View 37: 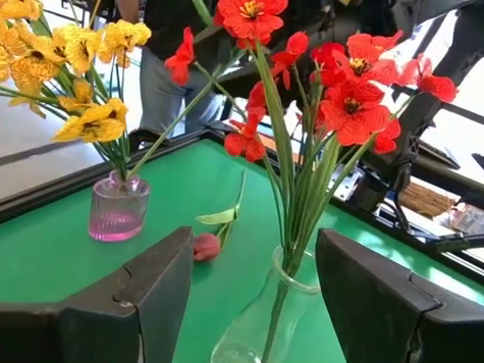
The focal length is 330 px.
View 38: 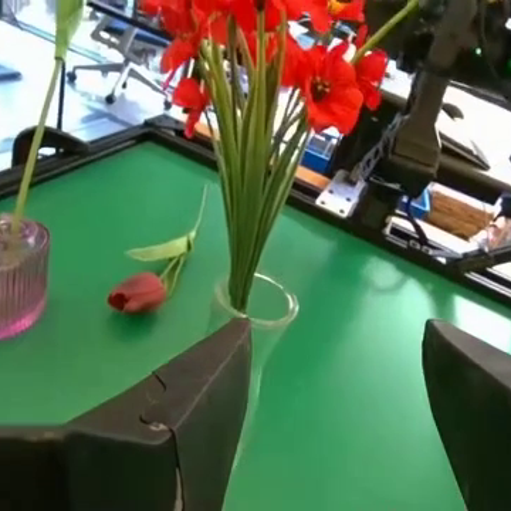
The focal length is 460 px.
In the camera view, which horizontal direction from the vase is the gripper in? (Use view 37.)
right
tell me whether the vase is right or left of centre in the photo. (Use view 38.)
left
